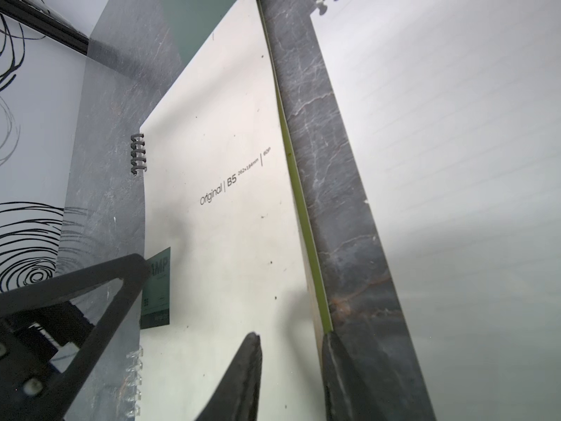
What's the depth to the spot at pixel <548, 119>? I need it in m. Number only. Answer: 0.067
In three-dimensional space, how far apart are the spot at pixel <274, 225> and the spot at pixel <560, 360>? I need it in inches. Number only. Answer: 4.3
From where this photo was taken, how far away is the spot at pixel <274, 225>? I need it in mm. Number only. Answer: 128
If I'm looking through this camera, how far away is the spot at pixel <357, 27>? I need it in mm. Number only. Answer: 114
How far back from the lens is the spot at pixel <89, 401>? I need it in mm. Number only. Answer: 285
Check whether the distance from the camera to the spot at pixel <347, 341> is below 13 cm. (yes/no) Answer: Yes.
